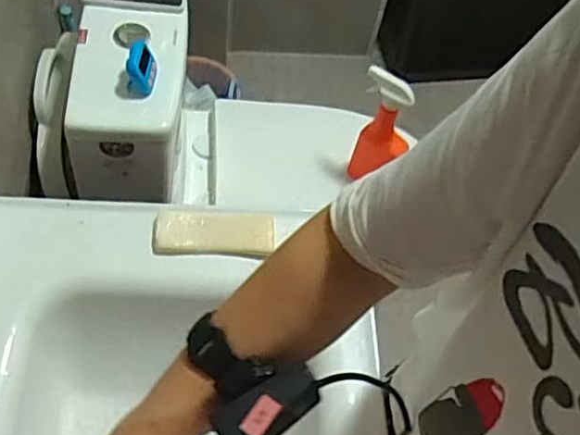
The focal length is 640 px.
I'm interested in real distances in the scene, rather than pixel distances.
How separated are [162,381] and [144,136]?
0.52m

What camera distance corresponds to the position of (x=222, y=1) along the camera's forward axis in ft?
6.18

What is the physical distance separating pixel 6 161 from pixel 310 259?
2.394ft

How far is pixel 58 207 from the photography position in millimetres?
727

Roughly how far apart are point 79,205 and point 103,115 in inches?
7.06

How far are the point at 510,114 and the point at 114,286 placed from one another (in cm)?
51.6

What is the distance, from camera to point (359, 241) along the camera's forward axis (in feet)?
1.25

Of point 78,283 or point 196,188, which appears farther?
point 196,188

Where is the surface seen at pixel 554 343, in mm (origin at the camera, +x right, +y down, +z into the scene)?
(127, 62, 327)

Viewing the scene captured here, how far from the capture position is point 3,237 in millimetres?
699

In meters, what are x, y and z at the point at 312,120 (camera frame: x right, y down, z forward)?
(0.040, -0.201, 1.350)

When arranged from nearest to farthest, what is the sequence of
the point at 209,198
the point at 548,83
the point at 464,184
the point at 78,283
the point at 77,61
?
the point at 548,83 → the point at 464,184 → the point at 78,283 → the point at 77,61 → the point at 209,198

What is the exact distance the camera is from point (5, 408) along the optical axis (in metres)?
0.61

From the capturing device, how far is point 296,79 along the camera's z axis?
2.08m

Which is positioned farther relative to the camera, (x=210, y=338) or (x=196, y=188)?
(x=196, y=188)

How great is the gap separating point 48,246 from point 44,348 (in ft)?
0.39

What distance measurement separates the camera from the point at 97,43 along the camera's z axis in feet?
3.07

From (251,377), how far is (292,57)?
1.77 meters

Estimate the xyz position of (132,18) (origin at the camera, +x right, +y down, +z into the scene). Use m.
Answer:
(-0.248, -0.308, 0.967)

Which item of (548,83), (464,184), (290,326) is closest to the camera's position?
(548,83)

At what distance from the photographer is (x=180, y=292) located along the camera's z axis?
71.6cm

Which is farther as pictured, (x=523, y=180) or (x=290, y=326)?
(x=290, y=326)

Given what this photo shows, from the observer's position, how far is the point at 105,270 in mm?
710
